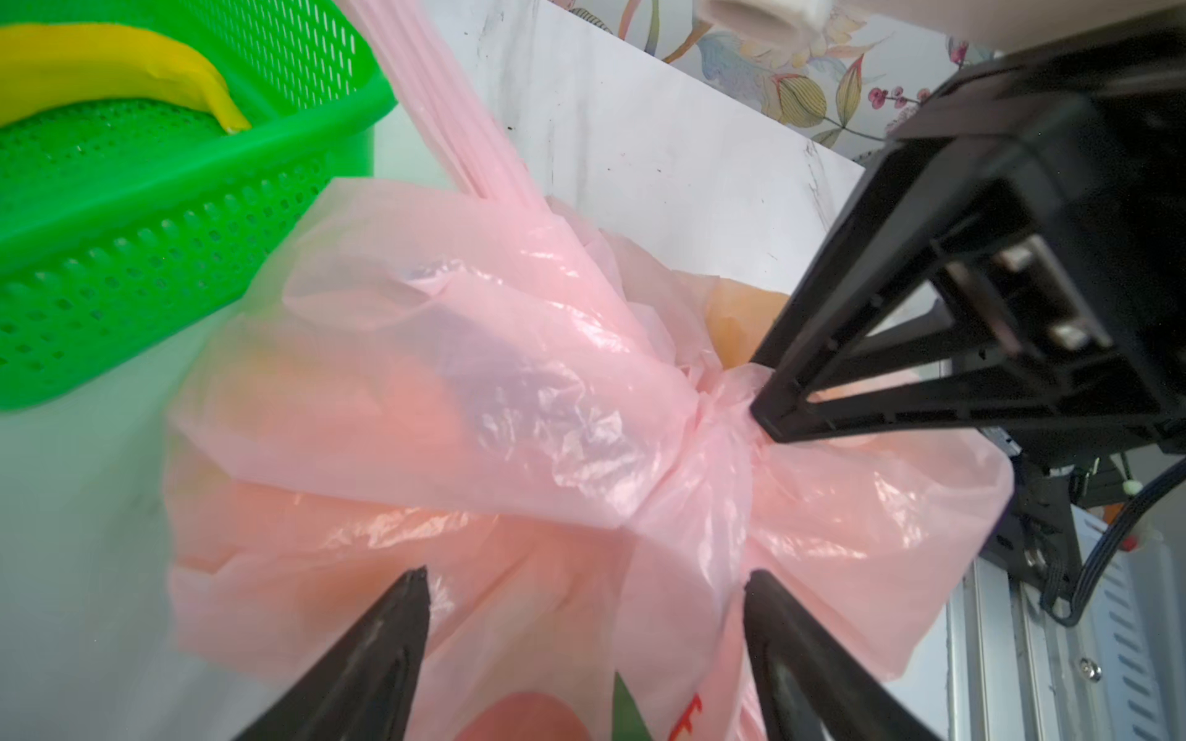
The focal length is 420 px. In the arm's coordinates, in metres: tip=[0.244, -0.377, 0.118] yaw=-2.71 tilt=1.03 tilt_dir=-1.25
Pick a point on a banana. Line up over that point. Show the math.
Banana: pixel (130, 57)
Spot straight below the gripper: (536, 619)
Offset right in the image: about -0.256 m
Offset up in the image: about 0.263 m
Image right, in the arm's axes = (cos(yaw), sin(yaw)) = (cos(-2.71), sin(-2.71)) = (-0.908, -0.418)
Image up, in the arm's axes = (-sin(yaw), cos(yaw)) = (0.418, -0.908)
Move = offset right * image right + offset up * image up = -0.256 * (-0.908, -0.418) + 0.263 * (0.418, -0.908) = (0.342, -0.132) m
New position = tip + move = (0.244, -0.377) + (0.342, -0.132) = (0.586, -0.509) m
Length of the move = sqrt(0.342^2 + (-0.132)^2) = 0.367 m
Lined up to begin with (within 0.02 m)? 0.367 >= 0.02, so no
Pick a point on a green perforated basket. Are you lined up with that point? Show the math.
Green perforated basket: pixel (150, 207)
Spot straight below the gripper: (536, 619)
Offset right in the image: about -0.143 m
Offset up in the image: about 0.107 m
Image right, in the arm's axes = (cos(yaw), sin(yaw)) = (cos(-2.71), sin(-2.71)) = (-0.908, -0.418)
Image up, in the arm's axes = (-sin(yaw), cos(yaw)) = (0.418, -0.908)
Move = offset right * image right + offset up * image up = -0.143 * (-0.908, -0.418) + 0.107 * (0.418, -0.908) = (0.175, -0.037) m
New position = tip + move = (0.244, -0.377) + (0.175, -0.037) = (0.419, -0.414) m
Length of the move = sqrt(0.175^2 + (-0.037)^2) = 0.179 m
Lined up (within 0.02 m)? 0.179 >= 0.02, so no
